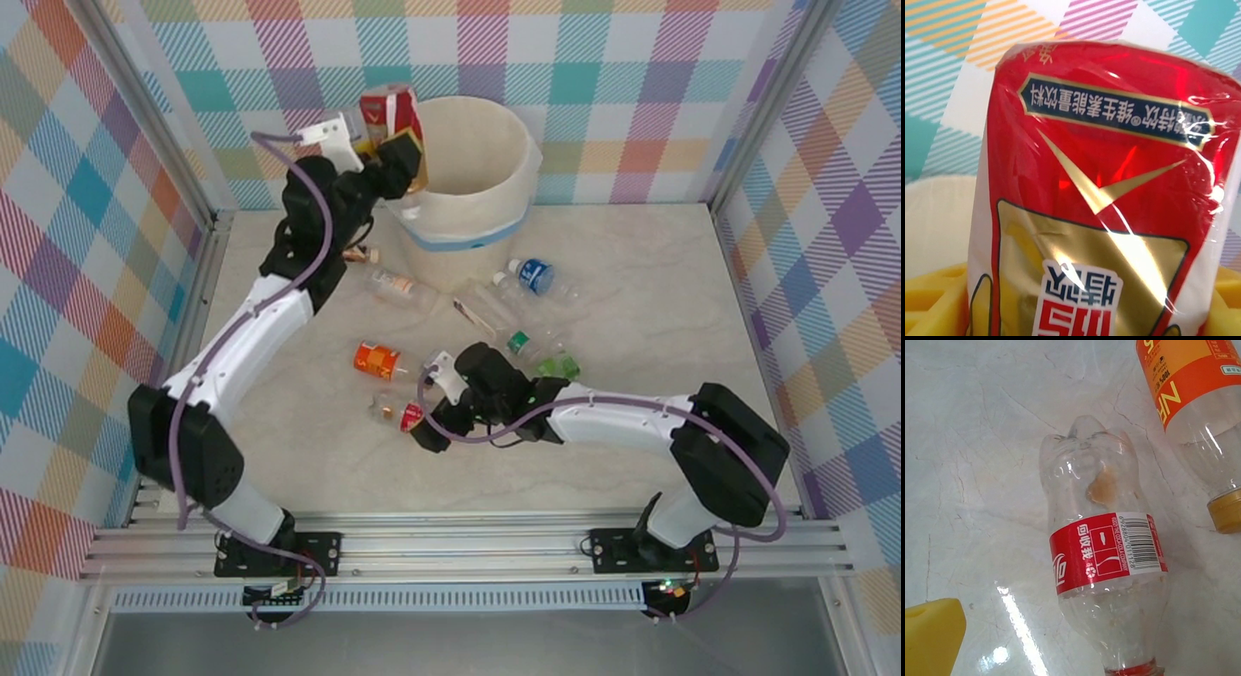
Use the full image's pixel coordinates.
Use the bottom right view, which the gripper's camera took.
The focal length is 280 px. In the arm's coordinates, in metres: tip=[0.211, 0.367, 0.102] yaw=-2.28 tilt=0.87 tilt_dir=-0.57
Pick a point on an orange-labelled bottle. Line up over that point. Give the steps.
Orange-labelled bottle: pixel (1197, 385)
Going straight down, the gripper lands at: (1115, 614)
Error right in the image ~ 0.051 m
Error up in the image ~ 0.122 m
Image right, in the arm's axes = (cos(yaw), sin(yaw)) = (cos(-2.28), sin(-2.28)) = (-0.651, -0.759)
Image up, in the arm's axes = (-sin(yaw), cos(yaw)) = (0.759, -0.651)
Move = error right * image right + error up * image up = 0.051 * (-0.651, -0.759) + 0.122 * (0.759, -0.651) = (0.059, -0.118) m
New position = tip + move = (0.211, 0.367) + (0.059, -0.118) = (0.270, 0.249) m
Length of the move = sqrt(0.059**2 + (-0.118)**2) = 0.132 m
Lined up to begin with (within 0.02 m)? 0.132 >= 0.02, so no
